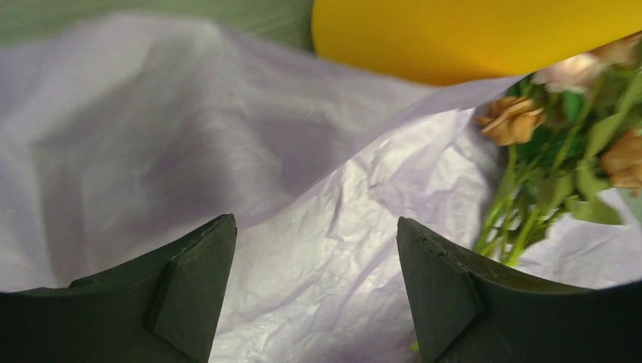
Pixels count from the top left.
Q: how far forward along the gripper's axis is the bouquet @ (565, 119) relative to the finger tips
(in millimeters) Format: JSON
A: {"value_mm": 130}
Q: What's the lateral misalignment of the bouquet @ (565, 119) relative to the jaws in millimeters? Format: JSON Use signs: + is right.
A: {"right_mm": 206}
